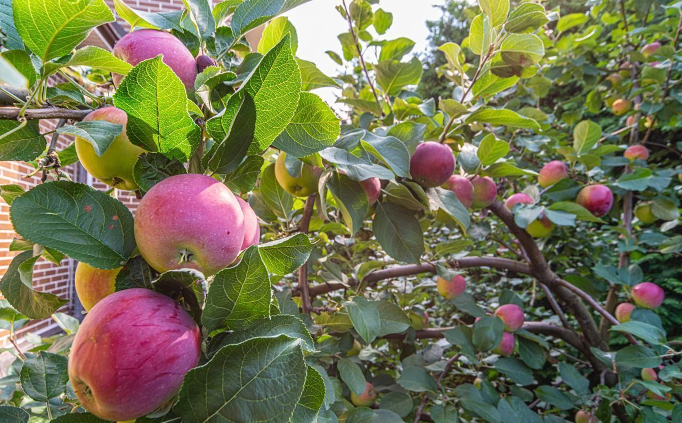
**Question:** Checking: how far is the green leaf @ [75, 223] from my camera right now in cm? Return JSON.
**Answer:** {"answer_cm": 28.6}

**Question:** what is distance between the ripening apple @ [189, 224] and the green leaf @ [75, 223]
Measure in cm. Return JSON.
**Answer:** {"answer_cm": 7.9}

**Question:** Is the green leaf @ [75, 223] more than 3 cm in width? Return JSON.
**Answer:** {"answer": true}

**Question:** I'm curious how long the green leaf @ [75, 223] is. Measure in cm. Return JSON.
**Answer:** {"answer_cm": 8.1}

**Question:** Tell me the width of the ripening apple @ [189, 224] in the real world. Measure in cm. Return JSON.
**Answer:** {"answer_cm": 6.7}

